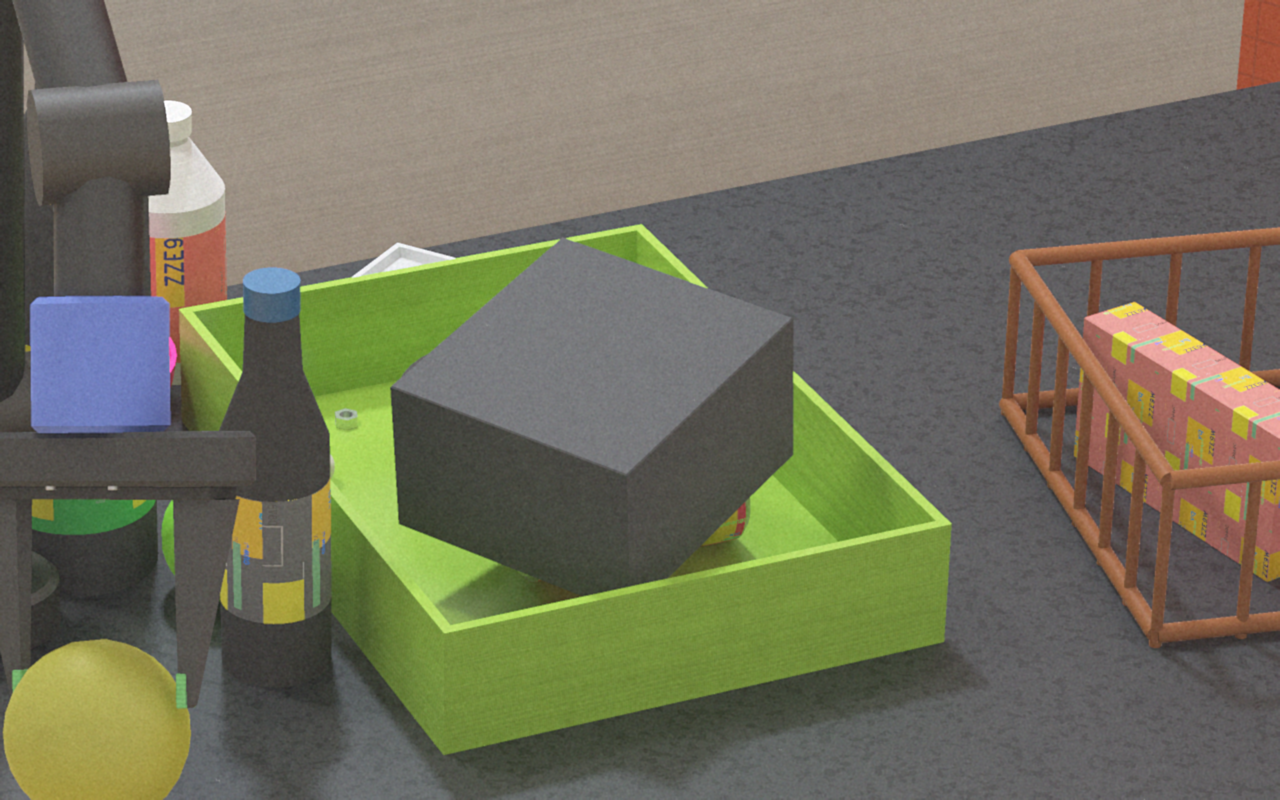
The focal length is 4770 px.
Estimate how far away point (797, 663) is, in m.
2.600
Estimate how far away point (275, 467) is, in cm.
251.5
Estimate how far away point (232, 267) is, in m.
3.300
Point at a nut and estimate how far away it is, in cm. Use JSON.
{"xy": [346, 419], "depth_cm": 282.7}
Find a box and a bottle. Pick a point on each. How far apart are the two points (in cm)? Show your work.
Box: at (593, 421), depth: about 255.2 cm
Bottle: at (280, 503), depth: about 252.5 cm
Offset in the image plane: about 17.1 cm
Depth offset = 255.2 - 252.5 = 2.7 cm
Total distance = sqrt(offset in the image plane^2 + depth offset^2) = sqrt(17.1^2 + 2.7^2) = 17.3 cm
